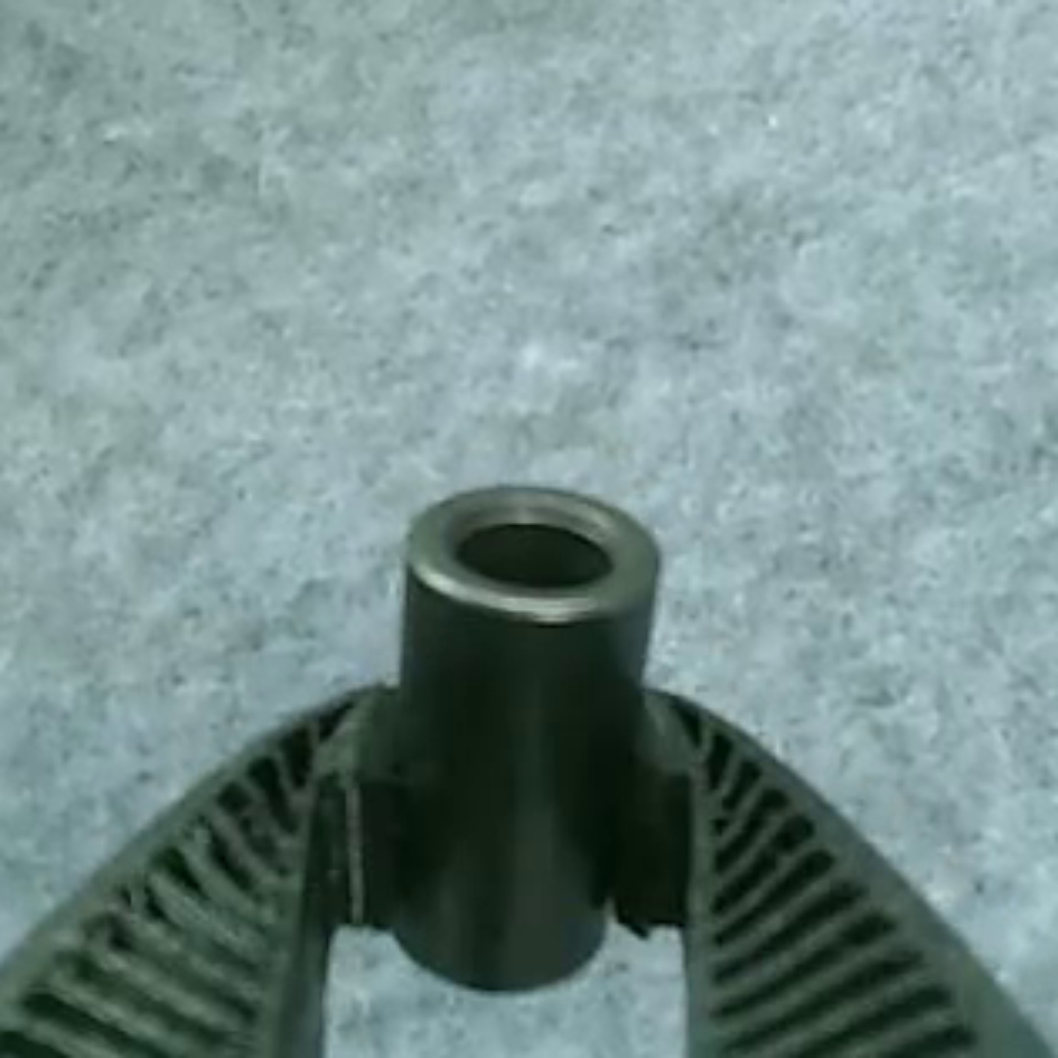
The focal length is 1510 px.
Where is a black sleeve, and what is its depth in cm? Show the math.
Position in the image: (512, 707)
Opposite edges: (483, 989), (529, 488)
Size in the image = sqrt((529 - 483)^2 + (989 - 488)^2) = 503 px
Real size: about 3.9 cm
Distance = focal length * real size / size in the image = 1510 * 3.9 / 503 = 11.7 cm
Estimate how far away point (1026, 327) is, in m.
0.18
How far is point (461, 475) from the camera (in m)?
0.20
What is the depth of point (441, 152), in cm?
22.0
